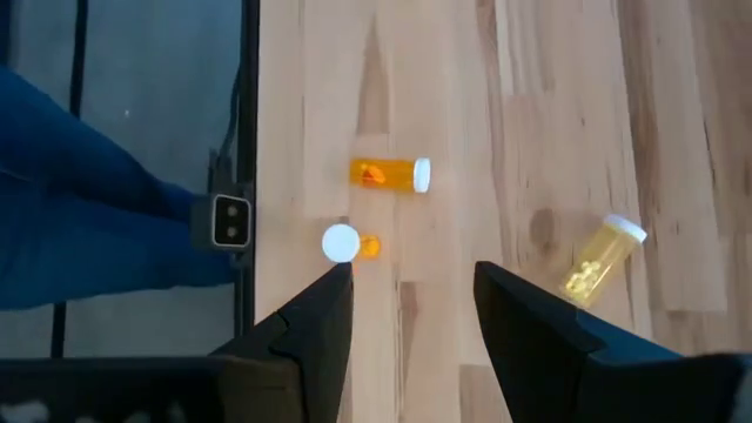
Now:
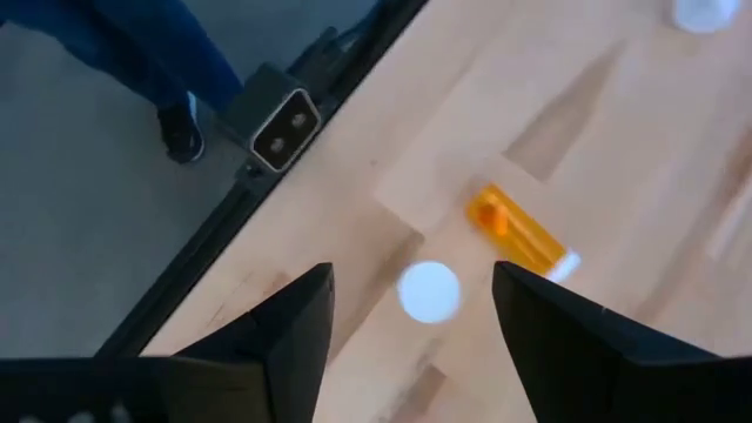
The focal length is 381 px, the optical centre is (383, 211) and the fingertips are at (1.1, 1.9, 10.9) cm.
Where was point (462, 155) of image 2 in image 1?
[335, 154]
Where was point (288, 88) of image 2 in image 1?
[211, 200]
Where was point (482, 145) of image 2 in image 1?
[341, 139]
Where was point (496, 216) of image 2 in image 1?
[373, 174]
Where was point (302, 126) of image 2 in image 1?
[237, 212]
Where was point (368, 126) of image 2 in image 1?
[276, 181]
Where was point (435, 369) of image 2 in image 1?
[405, 282]
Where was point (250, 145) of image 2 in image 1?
[214, 242]
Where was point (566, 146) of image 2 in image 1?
[385, 101]
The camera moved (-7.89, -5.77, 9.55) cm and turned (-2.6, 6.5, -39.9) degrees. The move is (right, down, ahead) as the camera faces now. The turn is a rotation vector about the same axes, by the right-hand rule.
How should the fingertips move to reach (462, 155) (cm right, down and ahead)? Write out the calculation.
In image 1: (335, 154)
Lens distortion: small
Corrected for the turn = (335, 154) rotated by (2.6, -6.5, 39.9) degrees = (348, 104)
Disparity in x = 348 − 462 = -114 px
Pixels from centre = 348 − 383 = -35 px
Depth = (focal length × move right − pixels from centre × move ahead) ÷ disparity = (381 × (-7.89) − (-35) × 9.55) ÷ (-114) = (-3006.09 − (-334.25)) ÷ (-114) = -2671.84 ÷ (-114) = 23.4 cm
Right of the camera = (x − centre x) × depth ÷ focal length = (462 − 383) × 23.4 ÷ 381 = 4.9 cm
Down from the camera = (y − centre y) × depth ÷ focal length = (155 − 211) × 23.4 ÷ 381 = -3.4 cm
From the fingertips = (right, down, depth) − fingertips = (4.9, -3.4, 23.4) − (1.1, 1.9, 10.9) = (3.8, -5.3, 12.5) cm
Would closing now pinch that exact spot? no
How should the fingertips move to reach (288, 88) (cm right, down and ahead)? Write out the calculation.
In image 1: (211, 200)
Lens distortion: small
Corrected for the turn = (211, 200) rotated by (2.6, -6.5, 39.9) degrees = (215, 53)
Disparity in x = 215 − 288 = -73 px
Pixels from centre = 215 − 383 = -168 px
Depth = (focal length × move right − pixels from centre × move ahead) ÷ disparity = (381 × (-7.89) − (-168) × 9.55) ÷ (-73) = (-3006.09 − (-1604.4)) ÷ (-73) = -1401.69 ÷ (-73) = 19.2 cm
Right of the camera = (x − centre x) × depth ÷ focal length = (288 − 383) × 19.2 ÷ 381 = -4.8 cm
Down from the camera = (y − centre y) × depth ÷ focal length = (88 − 211) × 19.2 ÷ 381 = -6.2 cm
From the fingertips = (right, down, depth) − fingertips = (-4.8, -6.2, 19.2) − (1.1, 1.9, 10.9) = (-5.9, -8.1, 8.3) cm
Would closing now pinch that exact spot? no
